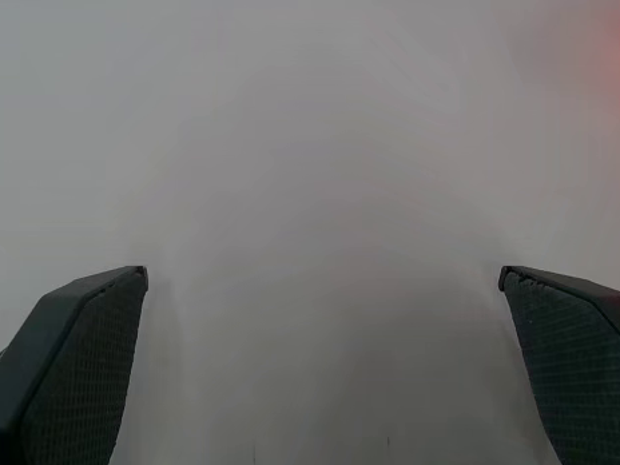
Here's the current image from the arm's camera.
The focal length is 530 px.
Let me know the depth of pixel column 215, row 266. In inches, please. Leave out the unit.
4.5
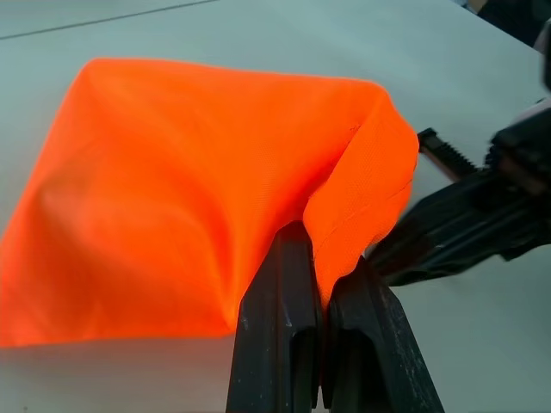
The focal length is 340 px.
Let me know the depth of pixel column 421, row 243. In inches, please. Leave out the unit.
4.9
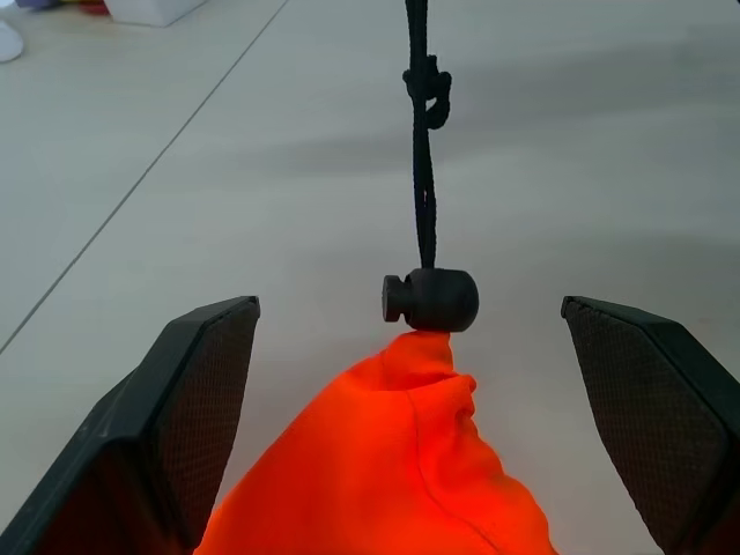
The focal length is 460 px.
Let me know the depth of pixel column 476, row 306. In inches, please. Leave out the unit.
3.7
